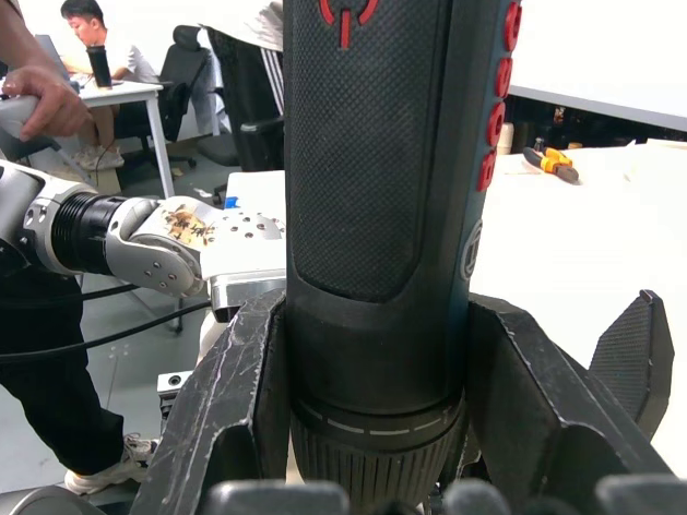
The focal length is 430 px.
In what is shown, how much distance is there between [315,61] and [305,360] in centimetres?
5.2

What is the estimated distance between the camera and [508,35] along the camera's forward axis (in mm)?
61

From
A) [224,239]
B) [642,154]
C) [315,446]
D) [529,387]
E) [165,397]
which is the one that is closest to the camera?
[529,387]

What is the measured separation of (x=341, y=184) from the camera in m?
0.066

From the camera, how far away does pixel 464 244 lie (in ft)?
0.231

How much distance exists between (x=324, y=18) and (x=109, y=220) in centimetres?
25.7

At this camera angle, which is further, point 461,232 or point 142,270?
point 142,270

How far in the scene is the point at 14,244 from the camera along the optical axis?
0.286 meters

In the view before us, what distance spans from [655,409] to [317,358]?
9.6 centimetres

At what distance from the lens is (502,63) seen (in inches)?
2.46

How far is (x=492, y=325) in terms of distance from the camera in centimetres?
7.6

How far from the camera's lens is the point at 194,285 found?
0.886 feet

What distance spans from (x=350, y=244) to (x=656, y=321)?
0.317ft

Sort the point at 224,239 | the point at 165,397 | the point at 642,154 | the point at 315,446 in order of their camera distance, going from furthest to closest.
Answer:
the point at 642,154
the point at 224,239
the point at 165,397
the point at 315,446

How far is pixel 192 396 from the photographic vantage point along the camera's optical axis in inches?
2.46

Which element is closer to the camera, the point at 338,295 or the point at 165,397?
the point at 338,295

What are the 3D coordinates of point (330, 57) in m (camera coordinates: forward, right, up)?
(0.061, -0.002, 0.029)

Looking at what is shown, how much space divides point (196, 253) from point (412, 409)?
0.695ft

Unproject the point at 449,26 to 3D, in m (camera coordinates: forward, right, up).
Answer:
(0.056, 0.014, 0.030)

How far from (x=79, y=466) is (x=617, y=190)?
1.118 meters

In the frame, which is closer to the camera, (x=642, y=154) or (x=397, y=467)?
(x=397, y=467)

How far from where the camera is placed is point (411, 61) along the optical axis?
5.8cm

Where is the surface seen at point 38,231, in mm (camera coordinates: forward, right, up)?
(280, -199, 17)
